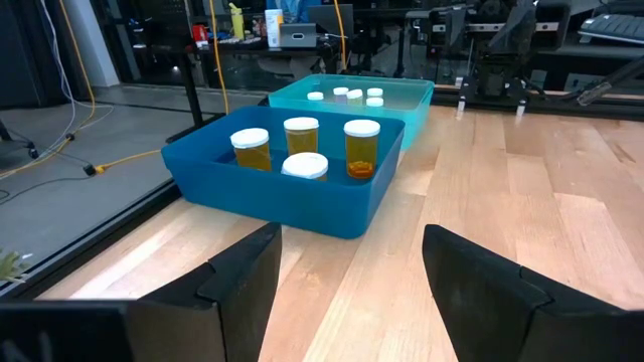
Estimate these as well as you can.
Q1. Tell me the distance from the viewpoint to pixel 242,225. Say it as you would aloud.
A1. Thirty-six centimetres.

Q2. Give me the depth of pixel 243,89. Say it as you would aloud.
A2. Three hundred thirty-eight centimetres.

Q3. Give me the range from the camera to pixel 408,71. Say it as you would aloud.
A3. Two hundred fifty-two centimetres.

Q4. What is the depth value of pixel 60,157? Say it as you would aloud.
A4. Two hundred forty-two centimetres.

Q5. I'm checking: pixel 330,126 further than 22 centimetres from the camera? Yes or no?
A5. Yes.

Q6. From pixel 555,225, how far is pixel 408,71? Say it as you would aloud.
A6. Two hundred forty centimetres.

